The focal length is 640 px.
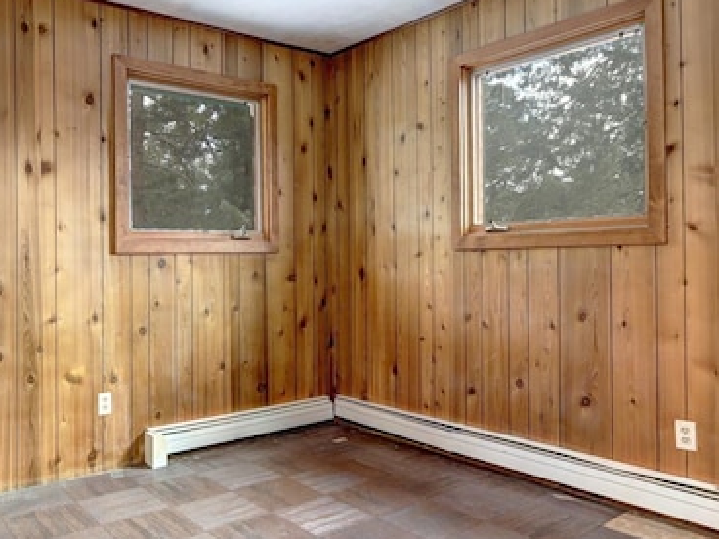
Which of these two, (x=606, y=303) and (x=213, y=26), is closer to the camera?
(x=606, y=303)

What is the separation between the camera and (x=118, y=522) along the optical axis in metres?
2.39

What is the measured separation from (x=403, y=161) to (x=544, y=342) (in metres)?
1.24

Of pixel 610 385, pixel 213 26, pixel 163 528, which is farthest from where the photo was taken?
pixel 213 26

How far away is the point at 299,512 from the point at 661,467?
1.42 metres

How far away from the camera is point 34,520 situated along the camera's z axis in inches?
93.6

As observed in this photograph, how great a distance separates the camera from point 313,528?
241 centimetres

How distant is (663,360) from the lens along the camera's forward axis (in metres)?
2.63

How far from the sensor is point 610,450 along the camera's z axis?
277 cm

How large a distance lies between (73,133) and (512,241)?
6.94 ft

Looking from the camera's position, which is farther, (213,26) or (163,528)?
(213,26)

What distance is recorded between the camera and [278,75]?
3.71 meters

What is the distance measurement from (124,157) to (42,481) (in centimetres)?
157

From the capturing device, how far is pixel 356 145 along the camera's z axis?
12.6 feet

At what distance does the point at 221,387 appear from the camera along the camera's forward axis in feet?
11.4

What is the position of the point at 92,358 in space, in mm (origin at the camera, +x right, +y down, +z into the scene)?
(-1283, 427, 2938)

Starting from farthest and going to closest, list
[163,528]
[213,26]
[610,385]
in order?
1. [213,26]
2. [610,385]
3. [163,528]

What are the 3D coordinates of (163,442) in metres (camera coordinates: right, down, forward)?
(-0.98, 0.86, 3.07)

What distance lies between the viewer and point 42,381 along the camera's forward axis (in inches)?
109

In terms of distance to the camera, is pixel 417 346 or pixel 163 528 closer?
pixel 163 528

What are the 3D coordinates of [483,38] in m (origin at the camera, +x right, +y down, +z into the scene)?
(0.58, -1.11, 3.18)

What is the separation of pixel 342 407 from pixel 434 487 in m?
1.14

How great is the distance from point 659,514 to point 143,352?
2352mm
